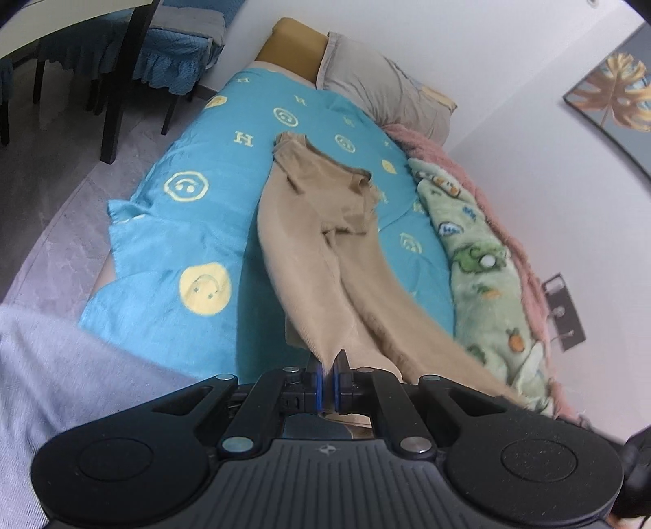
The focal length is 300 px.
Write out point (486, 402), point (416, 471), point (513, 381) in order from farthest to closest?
1. point (513, 381)
2. point (486, 402)
3. point (416, 471)

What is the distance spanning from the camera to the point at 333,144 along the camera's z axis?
0.787m

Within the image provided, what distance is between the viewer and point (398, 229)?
78.2 centimetres

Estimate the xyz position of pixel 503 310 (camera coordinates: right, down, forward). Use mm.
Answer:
(402, 61, 612)

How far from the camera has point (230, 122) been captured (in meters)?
0.582

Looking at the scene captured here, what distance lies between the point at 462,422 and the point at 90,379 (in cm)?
34.5

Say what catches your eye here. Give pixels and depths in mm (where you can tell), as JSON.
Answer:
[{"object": "tan knit leggings", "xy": [309, 252]}, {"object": "turquoise smiley-print bed sheet", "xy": [212, 163], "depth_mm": 487}]

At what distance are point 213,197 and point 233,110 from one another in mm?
326

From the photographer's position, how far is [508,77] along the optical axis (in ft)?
3.495

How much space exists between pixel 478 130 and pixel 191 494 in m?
1.767

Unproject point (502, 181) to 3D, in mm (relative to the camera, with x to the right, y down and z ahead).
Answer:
(784, -460, 1144)

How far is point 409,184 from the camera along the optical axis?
980 mm

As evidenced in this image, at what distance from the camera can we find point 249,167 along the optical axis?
0.533 metres

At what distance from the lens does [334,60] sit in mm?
951

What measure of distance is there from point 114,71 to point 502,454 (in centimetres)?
100.0

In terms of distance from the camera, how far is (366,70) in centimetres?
98.0

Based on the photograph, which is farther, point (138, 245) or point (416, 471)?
point (138, 245)

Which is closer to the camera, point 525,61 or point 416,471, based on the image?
point 416,471
